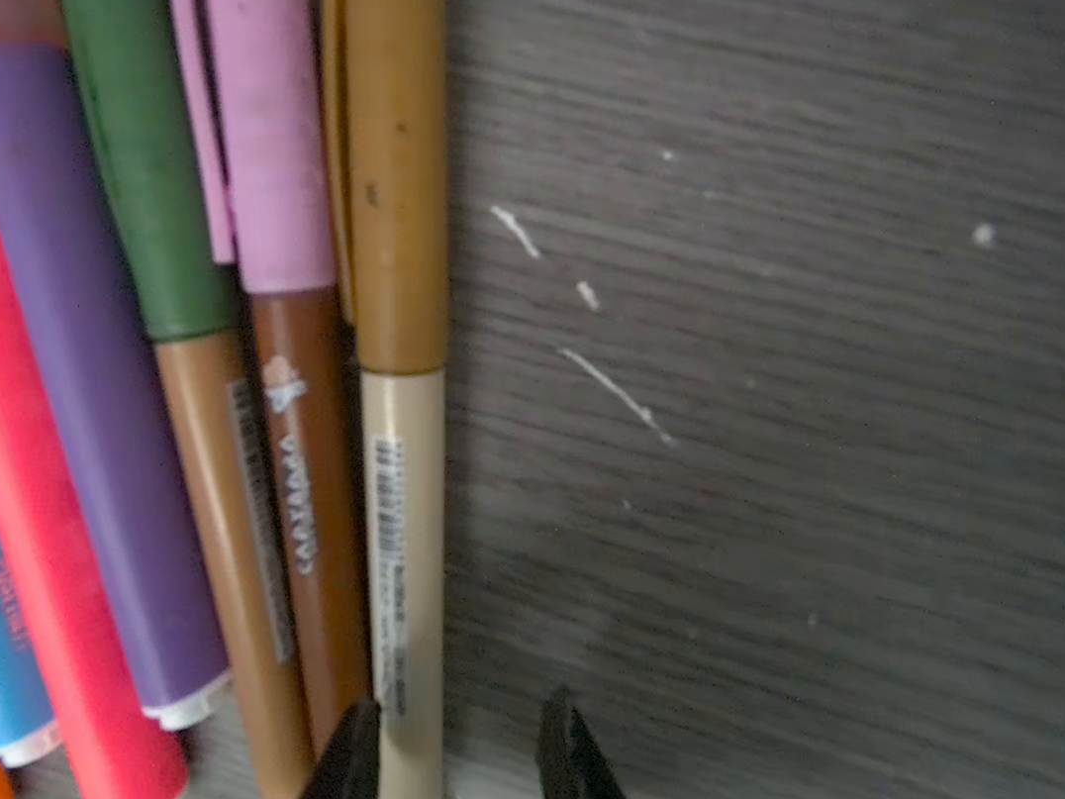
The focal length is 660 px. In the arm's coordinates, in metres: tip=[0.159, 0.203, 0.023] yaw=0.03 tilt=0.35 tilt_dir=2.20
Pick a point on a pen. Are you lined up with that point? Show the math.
Pen: pixel (406, 577)
Going straight down, the gripper lands at: (481, 660)
Gap right in the image ≈ -0.009 m
Gap up in the image ≈ 0.018 m
Image right, in the arm's axes = (cos(yaw), sin(yaw)) = (cos(0.03), sin(0.03)) = (1.000, 0.030)
Image up, in the arm's axes = (-sin(yaw), cos(yaw)) = (-0.030, 1.000)
Move = gap right × image right + gap up × image up = -0.009 × (1.000, 0.030) + 0.018 × (-0.030, 1.000) = (-0.010, 0.018) m
Goal = tip + move = (0.159, 0.203) + (-0.010, 0.018) = (0.149, 0.221) m
Length of the move = √((-0.010)² + 0.018²) = 0.021 m
Lined up (within 0.02 m)? 0.021 ≥ 0.02, so no
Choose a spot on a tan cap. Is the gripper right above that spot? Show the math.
Tan cap: pixel (399, 114)
Going straight down, the gripper lands at: (481, 660)
Gap right in the image ≈ -0.009 m
Gap up in the image ≈ 0.079 m
Image right, in the arm's axes = (cos(yaw), sin(yaw)) = (cos(0.03), sin(0.03)) = (1.000, 0.030)
Image up, in the arm's axes = (-sin(yaw), cos(yaw)) = (-0.030, 1.000)
Move = gap right × image right + gap up × image up = -0.009 × (1.000, 0.030) + 0.079 × (-0.030, 1.000) = (-0.011, 0.079) m
Goal = tip + move = (0.159, 0.203) + (-0.011, 0.079) = (0.148, 0.282) m
Length of the move = √((-0.011)² + 0.079²) = 0.080 m
Lined up (within 0.02 m)? 0.080 ≥ 0.02, so no
